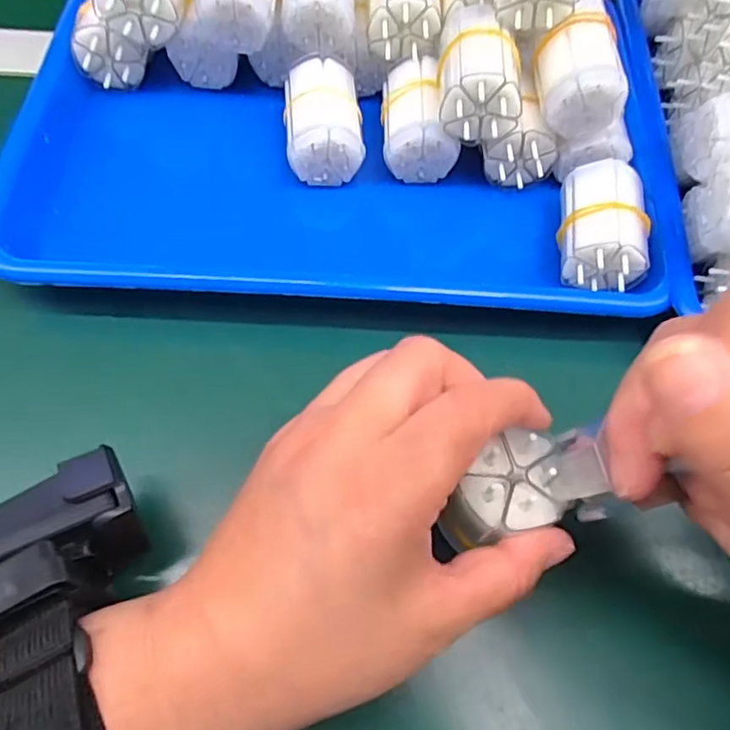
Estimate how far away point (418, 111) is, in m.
0.30
